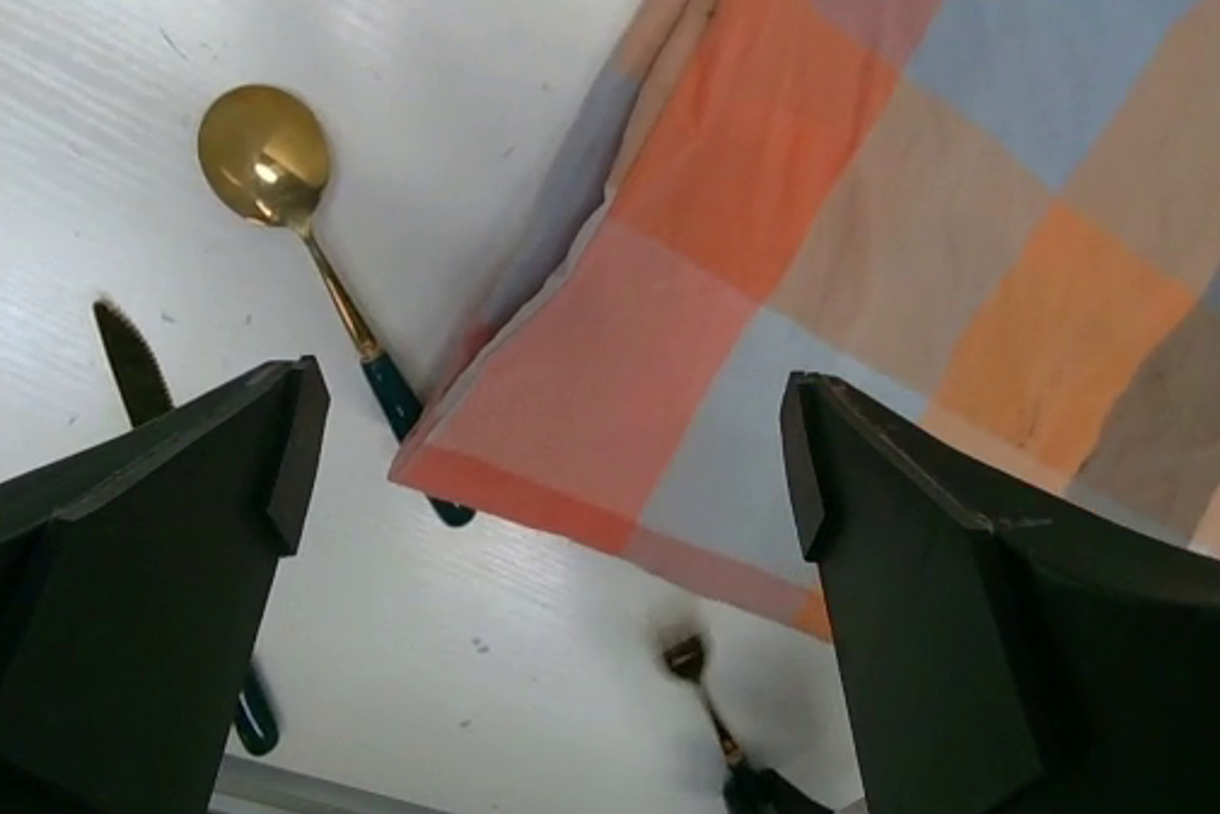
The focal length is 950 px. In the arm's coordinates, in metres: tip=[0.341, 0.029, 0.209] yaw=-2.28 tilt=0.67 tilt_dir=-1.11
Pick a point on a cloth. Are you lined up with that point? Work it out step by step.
Cloth: pixel (984, 71)
Going straight down, the gripper lands at: (403, 181)
Gap right in the image ≈ 0.231 m
Gap up in the image ≈ 0.036 m
Image right, in the arm's axes = (cos(yaw), sin(yaw)) = (cos(-2.28), sin(-2.28)) = (-0.651, -0.759)
Image up, in the arm's axes = (-sin(yaw), cos(yaw)) = (0.759, -0.651)
Move = gap right * image right + gap up * image up = 0.231 * (-0.651, -0.759) + 0.036 * (0.759, -0.651) = (-0.123, -0.199) m
New position = tip + move = (0.341, 0.029) + (-0.123, -0.199) = (0.218, -0.170) m
Length of the move = sqrt((-0.123)^2 + (-0.199)^2) = 0.234 m
Lined up (within 0.02 m)? 0.234 >= 0.02, so no
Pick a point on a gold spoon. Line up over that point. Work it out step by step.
Gold spoon: pixel (264, 155)
Going straight down, the gripper lands at: (403, 181)
Gap right in the image ≈ -0.046 m
Gap up in the image ≈ 0.012 m
Image right, in the arm's axes = (cos(yaw), sin(yaw)) = (cos(-2.28), sin(-2.28)) = (-0.651, -0.759)
Image up, in the arm's axes = (-sin(yaw), cos(yaw)) = (0.759, -0.651)
Move = gap right * image right + gap up * image up = -0.046 * (-0.651, -0.759) + 0.012 * (0.759, -0.651) = (0.039, 0.027) m
New position = tip + move = (0.341, 0.029) + (0.039, 0.027) = (0.380, 0.056) m
Length of the move = sqrt(0.039^2 + 0.027^2) = 0.047 m
Already lined up (within 0.02 m)? 0.047 >= 0.02, so no
